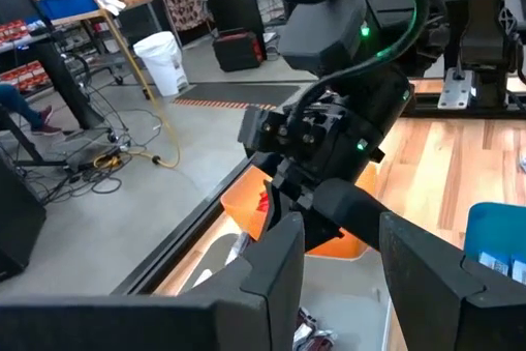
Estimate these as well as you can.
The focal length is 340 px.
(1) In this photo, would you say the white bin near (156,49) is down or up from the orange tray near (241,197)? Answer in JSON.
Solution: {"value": "up"}
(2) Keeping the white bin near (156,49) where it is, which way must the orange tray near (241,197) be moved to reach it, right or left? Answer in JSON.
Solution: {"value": "left"}
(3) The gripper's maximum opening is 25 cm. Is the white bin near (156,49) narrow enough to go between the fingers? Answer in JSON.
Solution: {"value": false}
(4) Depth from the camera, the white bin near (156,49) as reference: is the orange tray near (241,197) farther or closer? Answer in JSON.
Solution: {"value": "closer"}
